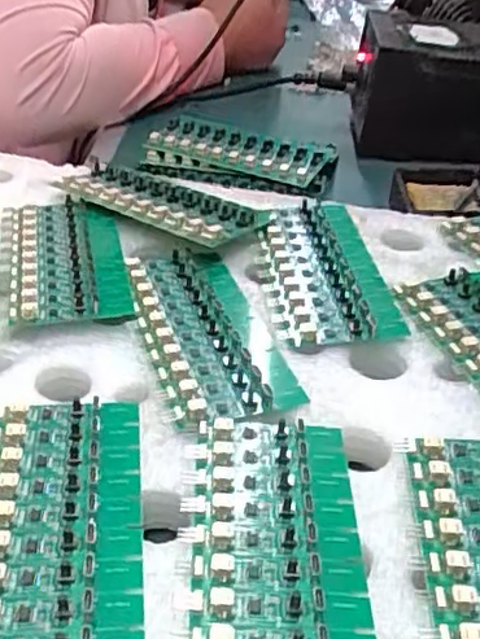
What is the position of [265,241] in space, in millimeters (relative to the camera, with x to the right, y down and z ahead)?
(15, -46, 453)

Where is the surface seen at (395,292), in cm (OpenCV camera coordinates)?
(8.4, -1.5, 41.6)

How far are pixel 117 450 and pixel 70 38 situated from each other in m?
0.445

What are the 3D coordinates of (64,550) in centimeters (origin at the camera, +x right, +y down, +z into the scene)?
(-6.4, 8.4, 27.3)

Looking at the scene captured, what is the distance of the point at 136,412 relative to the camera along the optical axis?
337 millimetres

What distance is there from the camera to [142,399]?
344mm

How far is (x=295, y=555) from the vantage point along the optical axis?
0.897ft

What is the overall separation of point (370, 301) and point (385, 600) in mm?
179

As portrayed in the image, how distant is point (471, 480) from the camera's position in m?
0.303

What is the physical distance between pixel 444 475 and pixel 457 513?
1.8 centimetres

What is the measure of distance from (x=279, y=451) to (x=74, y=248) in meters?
0.189

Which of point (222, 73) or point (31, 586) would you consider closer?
point (31, 586)

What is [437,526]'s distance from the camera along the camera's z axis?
284 mm

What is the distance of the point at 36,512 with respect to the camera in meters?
0.287

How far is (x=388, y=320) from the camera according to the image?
394mm

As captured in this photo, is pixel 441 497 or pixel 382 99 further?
pixel 382 99

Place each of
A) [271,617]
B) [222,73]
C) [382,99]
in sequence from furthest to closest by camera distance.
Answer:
1. [222,73]
2. [382,99]
3. [271,617]

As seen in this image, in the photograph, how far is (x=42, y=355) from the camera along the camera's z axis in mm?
372

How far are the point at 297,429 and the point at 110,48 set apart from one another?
0.523 meters

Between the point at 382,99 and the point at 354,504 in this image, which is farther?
the point at 382,99

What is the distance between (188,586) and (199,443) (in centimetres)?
6.9

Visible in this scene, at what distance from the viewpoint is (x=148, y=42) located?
28.17 inches

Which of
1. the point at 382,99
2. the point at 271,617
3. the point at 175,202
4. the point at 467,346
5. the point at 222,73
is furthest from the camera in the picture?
the point at 222,73
